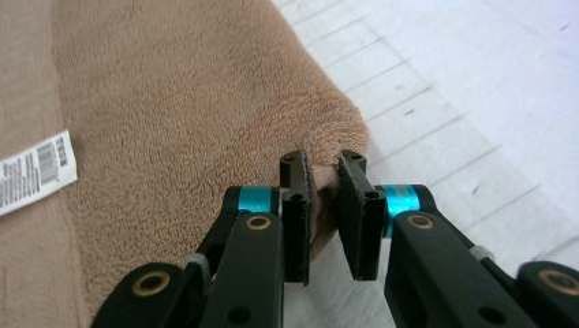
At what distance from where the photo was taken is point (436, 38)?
0.15 metres

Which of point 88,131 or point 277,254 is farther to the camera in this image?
point 88,131

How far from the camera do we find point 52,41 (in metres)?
0.20

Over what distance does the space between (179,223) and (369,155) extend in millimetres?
76

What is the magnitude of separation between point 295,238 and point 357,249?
0.054ft

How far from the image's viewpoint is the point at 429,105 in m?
0.13

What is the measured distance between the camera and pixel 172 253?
9.7 centimetres

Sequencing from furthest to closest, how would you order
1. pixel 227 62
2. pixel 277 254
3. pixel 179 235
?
pixel 227 62
pixel 179 235
pixel 277 254

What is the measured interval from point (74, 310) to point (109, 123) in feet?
0.28

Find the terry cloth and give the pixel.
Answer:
(178, 115)

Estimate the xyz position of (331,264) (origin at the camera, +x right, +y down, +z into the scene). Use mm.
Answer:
(15, 35, 104)

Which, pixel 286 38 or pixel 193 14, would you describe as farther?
pixel 193 14

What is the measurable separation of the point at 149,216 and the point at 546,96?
6.62 inches

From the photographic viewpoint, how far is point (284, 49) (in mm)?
150

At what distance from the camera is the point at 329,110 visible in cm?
11.7

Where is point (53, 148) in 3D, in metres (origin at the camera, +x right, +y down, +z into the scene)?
(-0.117, -0.008, 0.146)

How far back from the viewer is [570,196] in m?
0.11

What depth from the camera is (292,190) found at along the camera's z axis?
0.08 meters
